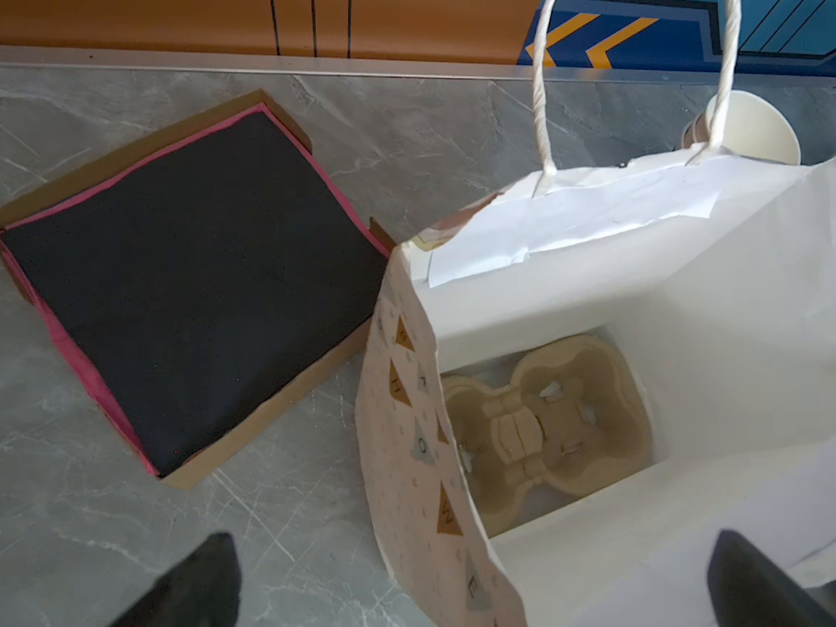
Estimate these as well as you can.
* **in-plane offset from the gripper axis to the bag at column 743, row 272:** right 0.153 m; down 0.035 m
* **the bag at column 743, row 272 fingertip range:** 0.248 m
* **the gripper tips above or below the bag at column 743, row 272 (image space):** below
